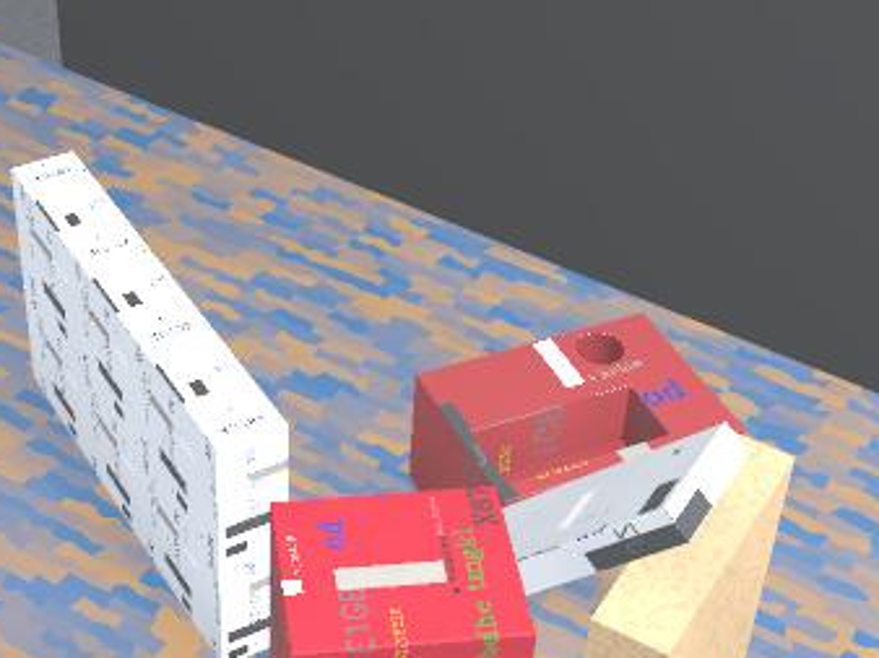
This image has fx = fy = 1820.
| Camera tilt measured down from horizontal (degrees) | 40 |
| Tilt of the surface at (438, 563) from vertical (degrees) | 90 |
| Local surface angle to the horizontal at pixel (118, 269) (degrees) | 0 |
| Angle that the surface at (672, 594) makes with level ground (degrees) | 0 |
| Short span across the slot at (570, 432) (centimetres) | 4.1 |
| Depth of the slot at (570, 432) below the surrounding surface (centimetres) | 3.9 |
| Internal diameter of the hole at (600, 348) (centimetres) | 2.6 |
